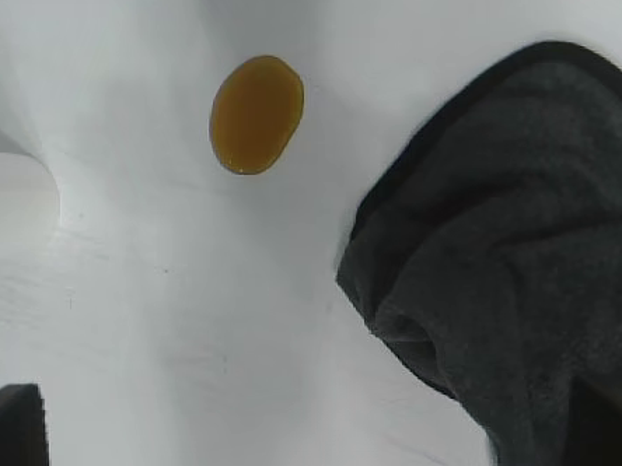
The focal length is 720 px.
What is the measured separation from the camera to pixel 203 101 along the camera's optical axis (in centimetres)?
33.4

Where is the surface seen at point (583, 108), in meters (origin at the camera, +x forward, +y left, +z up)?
(0.265, -0.098, 0.045)

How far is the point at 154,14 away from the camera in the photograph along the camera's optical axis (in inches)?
13.51

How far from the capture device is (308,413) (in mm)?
316

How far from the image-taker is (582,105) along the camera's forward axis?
265 mm

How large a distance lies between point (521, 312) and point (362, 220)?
74 mm

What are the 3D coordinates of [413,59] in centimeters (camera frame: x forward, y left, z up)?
(29.6, -4.2, 7.1)

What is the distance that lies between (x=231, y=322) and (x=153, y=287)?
0.148 feet

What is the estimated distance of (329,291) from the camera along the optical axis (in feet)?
1.022

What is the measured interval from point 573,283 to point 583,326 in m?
0.016

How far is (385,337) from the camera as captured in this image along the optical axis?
0.882 ft

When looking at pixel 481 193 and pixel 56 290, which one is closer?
pixel 481 193

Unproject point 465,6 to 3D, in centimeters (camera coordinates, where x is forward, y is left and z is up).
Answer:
(28.8, -6.1, 8.9)

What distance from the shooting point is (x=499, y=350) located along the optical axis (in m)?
0.257

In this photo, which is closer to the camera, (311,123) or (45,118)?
(311,123)

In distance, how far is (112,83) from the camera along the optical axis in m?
0.352

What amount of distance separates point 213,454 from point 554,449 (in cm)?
15.2

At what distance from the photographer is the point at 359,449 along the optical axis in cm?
30.7

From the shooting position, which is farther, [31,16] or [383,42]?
[31,16]

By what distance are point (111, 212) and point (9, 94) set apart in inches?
3.48

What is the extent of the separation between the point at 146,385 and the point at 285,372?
0.074 m
